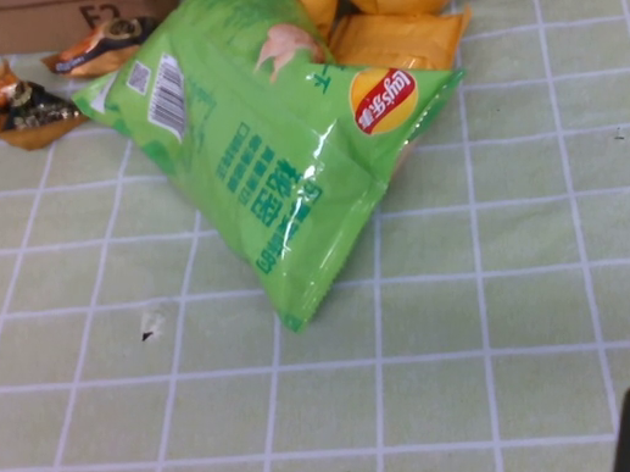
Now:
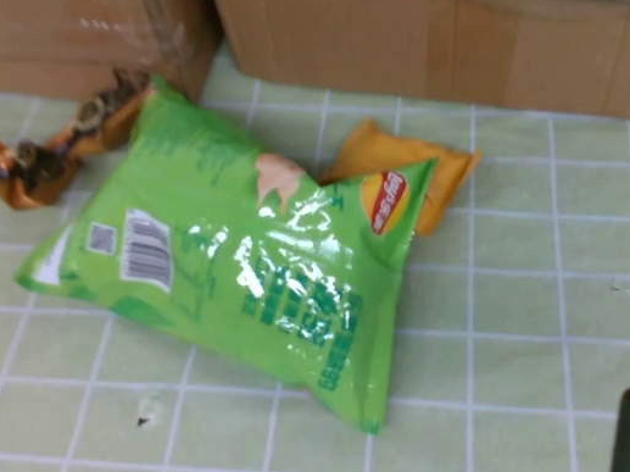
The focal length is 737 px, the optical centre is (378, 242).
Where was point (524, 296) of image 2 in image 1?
[525, 161]
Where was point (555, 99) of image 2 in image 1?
out of view
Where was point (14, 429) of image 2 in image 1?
[23, 362]
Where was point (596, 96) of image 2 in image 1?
out of view
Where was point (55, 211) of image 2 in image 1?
[42, 156]
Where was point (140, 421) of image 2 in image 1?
[147, 336]
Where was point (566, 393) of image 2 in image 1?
[578, 246]
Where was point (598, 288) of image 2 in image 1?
[602, 141]
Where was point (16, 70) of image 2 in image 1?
out of view
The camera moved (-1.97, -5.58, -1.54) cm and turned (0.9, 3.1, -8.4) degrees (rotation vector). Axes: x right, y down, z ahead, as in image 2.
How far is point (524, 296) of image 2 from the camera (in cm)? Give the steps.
In image 1: (525, 161)
Lens distortion: small
Corrected for the turn = (525, 161) rotated by (-0.9, -3.1, 8.4) degrees = (493, 193)
Disparity in y = 193 - 296 = -103 px
Pixels from centre = 193 - 242 = -49 px
Depth = (focal length · move down - pixels from centre · move ahead) / disparity = (737 · (-5.58) - (-49) · (-1.54)) / (-103) = (-4112.46 - 75.46) / (-103) = -4187.92 / (-103) = 40.7 cm
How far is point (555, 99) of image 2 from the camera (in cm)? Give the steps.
In image 1: out of view, so can't triangulate
Estimated depth ≈ 46.6 cm
